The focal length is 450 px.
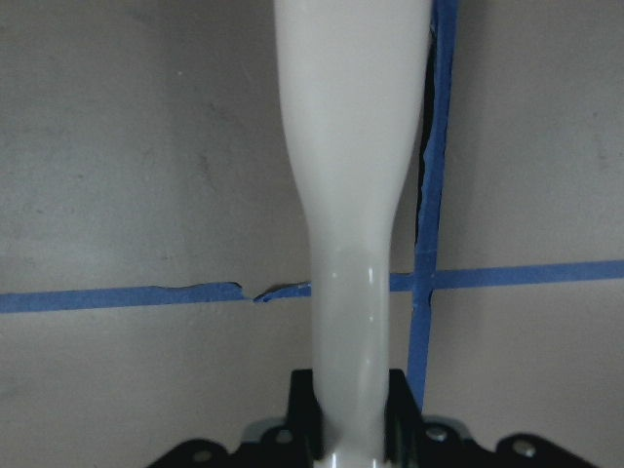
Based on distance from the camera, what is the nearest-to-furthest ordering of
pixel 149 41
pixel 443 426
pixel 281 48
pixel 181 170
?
pixel 443 426 → pixel 281 48 → pixel 149 41 → pixel 181 170

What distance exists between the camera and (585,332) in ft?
0.75

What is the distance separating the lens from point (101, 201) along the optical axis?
18.5cm

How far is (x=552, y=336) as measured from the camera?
8.97 inches

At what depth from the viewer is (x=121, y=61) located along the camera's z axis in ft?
0.54

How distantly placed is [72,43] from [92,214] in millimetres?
67

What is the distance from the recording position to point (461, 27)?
164 millimetres

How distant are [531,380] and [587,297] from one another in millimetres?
55

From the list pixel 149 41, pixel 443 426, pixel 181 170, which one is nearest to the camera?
pixel 443 426

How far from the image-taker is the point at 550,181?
0.629ft

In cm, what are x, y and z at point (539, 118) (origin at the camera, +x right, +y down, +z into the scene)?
(8.9, -4.5, 18.0)

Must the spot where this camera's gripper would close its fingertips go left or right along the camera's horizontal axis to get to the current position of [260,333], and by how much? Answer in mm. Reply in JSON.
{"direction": "left", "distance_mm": 38}

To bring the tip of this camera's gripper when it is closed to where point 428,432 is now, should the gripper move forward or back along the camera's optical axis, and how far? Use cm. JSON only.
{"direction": "back", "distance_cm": 4.6}

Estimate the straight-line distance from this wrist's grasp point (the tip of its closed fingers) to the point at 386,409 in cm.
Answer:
2.0

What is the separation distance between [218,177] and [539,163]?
13.3cm

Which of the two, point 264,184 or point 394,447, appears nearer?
point 394,447

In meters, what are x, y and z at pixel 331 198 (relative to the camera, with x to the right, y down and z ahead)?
(0.004, -0.010, 0.140)

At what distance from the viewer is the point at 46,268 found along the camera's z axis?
0.647 ft

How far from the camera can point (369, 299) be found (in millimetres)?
143

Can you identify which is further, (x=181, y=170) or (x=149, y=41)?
(x=181, y=170)

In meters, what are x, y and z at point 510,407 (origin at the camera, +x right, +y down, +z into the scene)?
(0.106, 0.097, 0.247)

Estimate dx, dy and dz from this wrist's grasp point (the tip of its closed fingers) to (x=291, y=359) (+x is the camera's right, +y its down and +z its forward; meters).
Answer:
(-0.024, 0.004, 0.066)

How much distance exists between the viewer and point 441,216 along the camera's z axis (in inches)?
7.71

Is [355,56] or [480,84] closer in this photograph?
[355,56]

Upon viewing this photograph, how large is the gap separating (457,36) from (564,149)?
66 millimetres

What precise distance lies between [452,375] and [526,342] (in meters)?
0.04

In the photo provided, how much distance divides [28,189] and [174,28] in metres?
0.09
